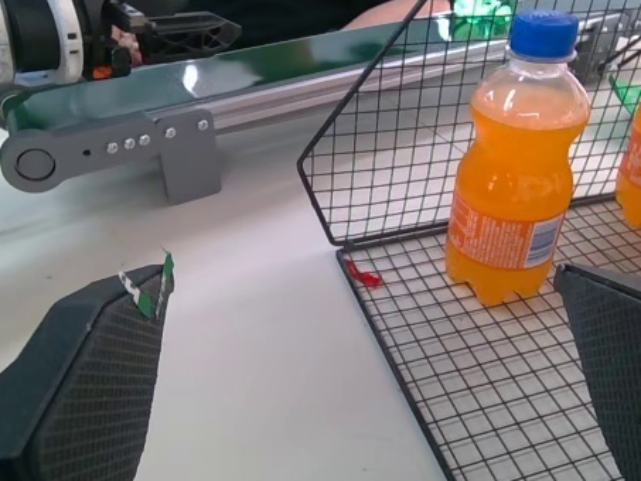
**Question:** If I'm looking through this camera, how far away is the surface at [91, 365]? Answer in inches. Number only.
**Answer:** 2.7

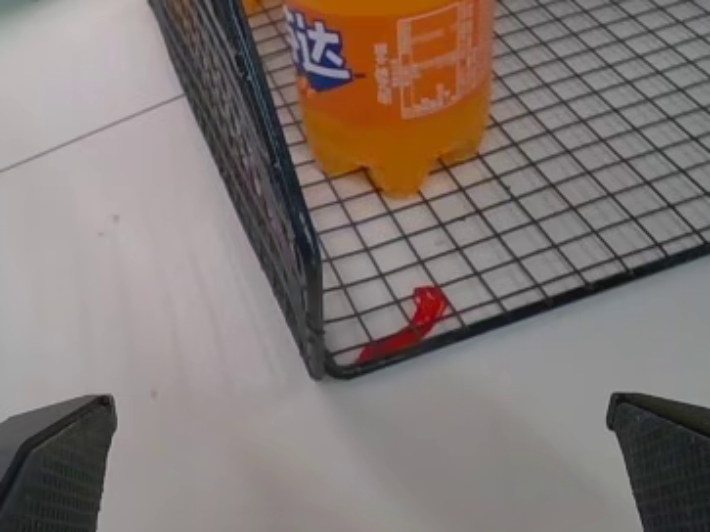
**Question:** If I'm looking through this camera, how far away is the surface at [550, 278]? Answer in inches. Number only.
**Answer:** 9.1

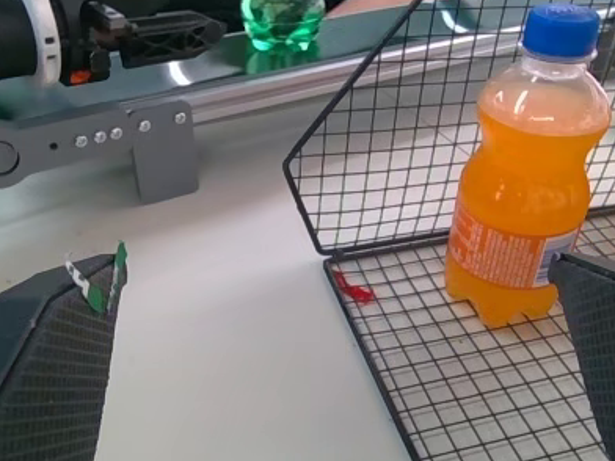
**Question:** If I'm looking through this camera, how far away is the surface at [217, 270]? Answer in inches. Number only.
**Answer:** 14.4

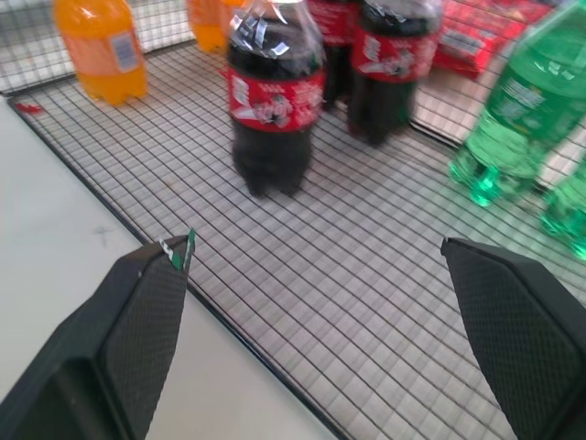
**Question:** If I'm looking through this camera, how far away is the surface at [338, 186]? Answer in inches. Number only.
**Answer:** 12.0

